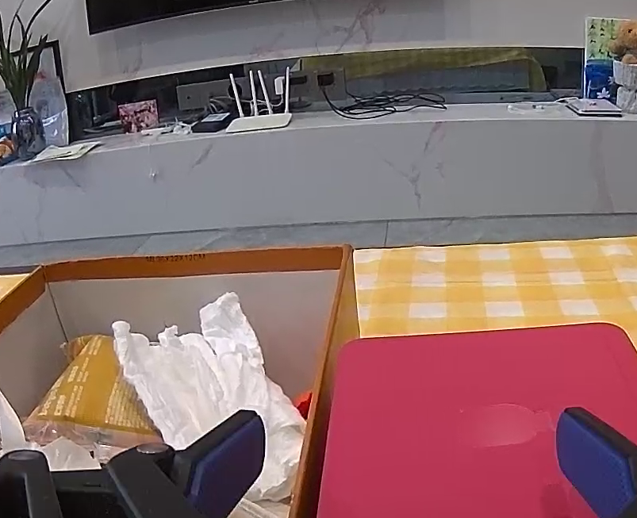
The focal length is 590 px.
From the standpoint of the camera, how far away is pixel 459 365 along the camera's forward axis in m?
0.215

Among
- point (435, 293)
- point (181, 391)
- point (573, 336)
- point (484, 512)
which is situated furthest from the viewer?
point (435, 293)

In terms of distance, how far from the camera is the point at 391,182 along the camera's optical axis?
1652 mm

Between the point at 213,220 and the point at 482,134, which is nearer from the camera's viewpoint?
the point at 482,134

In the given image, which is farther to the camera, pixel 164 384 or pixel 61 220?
pixel 61 220

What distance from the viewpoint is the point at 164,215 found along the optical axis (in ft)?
5.904

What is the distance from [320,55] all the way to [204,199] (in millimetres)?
565

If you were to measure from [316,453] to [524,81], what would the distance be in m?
1.771

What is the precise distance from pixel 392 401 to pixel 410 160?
4.826 ft

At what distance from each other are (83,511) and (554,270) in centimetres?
48.8

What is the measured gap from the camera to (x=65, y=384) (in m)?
0.291

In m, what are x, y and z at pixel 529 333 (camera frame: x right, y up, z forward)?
(0.084, -0.030, 0.225)

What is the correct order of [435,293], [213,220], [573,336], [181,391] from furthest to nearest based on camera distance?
1. [213,220]
2. [435,293]
3. [181,391]
4. [573,336]

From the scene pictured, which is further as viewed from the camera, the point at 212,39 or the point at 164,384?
the point at 212,39

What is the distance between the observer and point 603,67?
1.608 m

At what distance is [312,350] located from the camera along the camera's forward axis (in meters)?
0.354

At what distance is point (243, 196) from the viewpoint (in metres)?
1.736

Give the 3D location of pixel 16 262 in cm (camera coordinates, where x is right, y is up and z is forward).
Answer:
(-101.6, -0.3, 179.7)

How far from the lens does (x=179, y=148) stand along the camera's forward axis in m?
1.707

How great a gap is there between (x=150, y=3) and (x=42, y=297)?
1600 mm

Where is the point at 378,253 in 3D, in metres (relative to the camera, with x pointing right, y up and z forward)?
(0.059, 0.006, 0.580)

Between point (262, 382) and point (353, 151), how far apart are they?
1.393 m

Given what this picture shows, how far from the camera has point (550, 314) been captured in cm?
44.1
